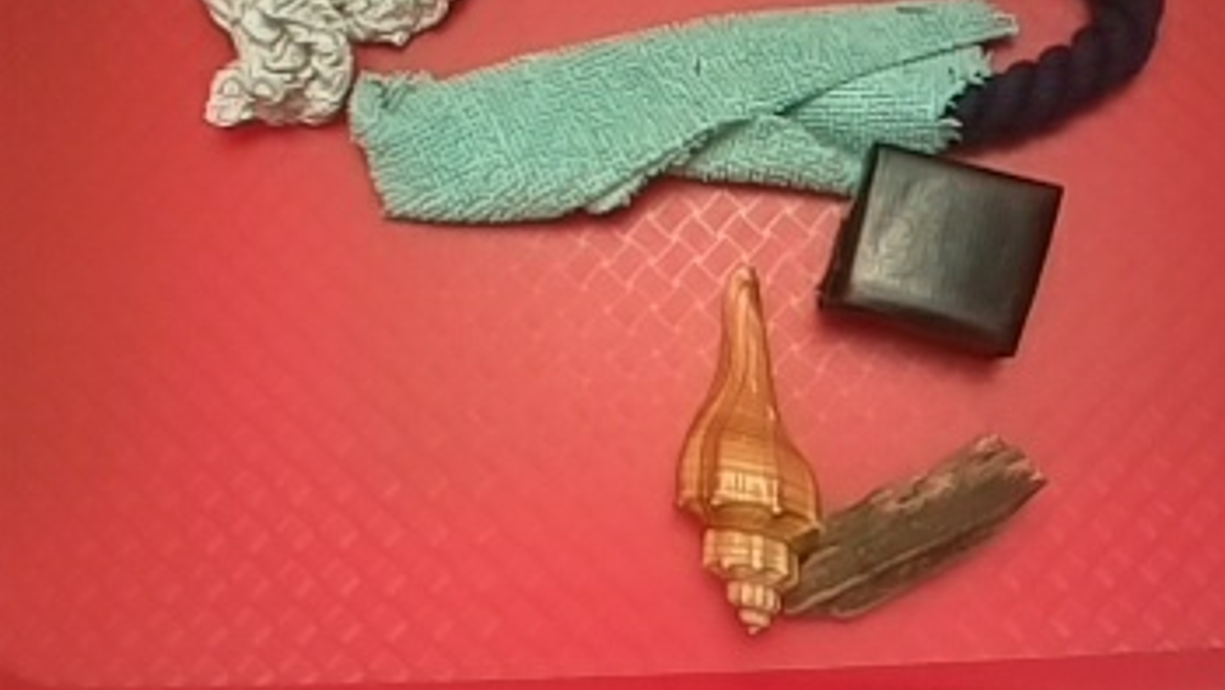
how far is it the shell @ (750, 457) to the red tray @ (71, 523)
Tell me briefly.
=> ~17.4 centimetres
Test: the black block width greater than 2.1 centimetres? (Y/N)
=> Y
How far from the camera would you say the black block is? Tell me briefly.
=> I'd say 26.7 centimetres.
